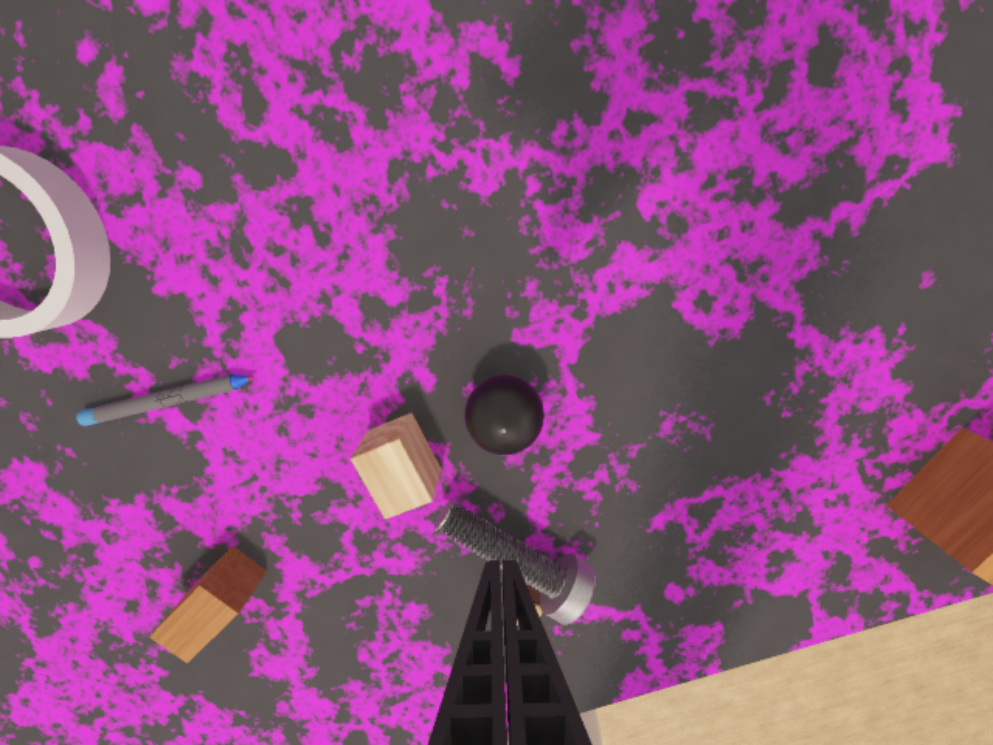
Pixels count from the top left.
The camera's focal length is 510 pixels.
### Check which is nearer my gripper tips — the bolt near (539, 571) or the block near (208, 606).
The bolt.

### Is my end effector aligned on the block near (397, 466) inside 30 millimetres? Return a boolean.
False

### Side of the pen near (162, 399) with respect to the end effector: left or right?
Left.

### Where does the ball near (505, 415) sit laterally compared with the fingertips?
5 millimetres to the right.

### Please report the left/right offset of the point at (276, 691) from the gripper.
154 millimetres to the left.

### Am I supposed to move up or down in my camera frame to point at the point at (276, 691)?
Down.

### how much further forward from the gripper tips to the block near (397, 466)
117 millimetres.

